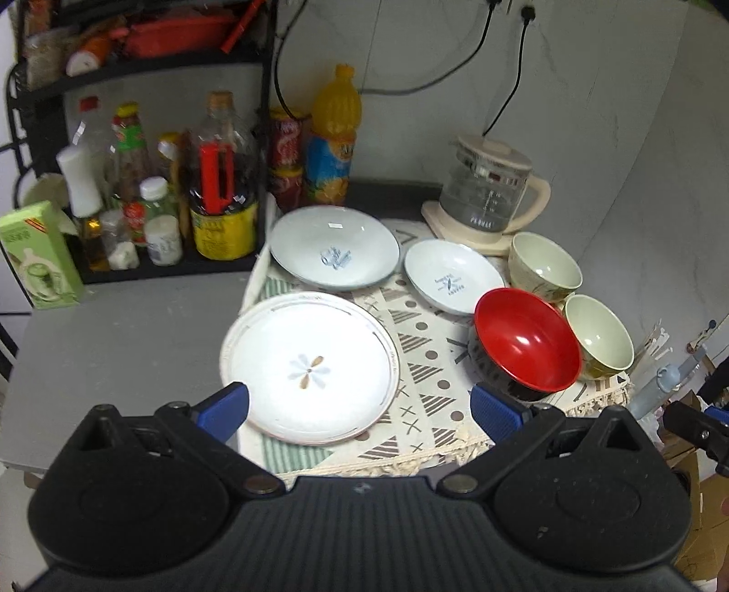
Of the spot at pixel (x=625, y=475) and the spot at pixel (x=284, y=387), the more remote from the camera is the spot at pixel (x=284, y=387).
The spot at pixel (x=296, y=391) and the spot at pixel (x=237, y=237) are 0.223 metres apart.
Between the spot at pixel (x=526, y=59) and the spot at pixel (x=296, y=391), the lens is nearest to the spot at pixel (x=296, y=391).
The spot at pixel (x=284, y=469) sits 0.296 metres from the camera.
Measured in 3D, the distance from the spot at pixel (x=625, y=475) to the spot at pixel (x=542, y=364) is 0.413 metres.
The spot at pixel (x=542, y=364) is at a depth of 0.413 metres.
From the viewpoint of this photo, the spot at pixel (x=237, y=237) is 0.433 metres away.
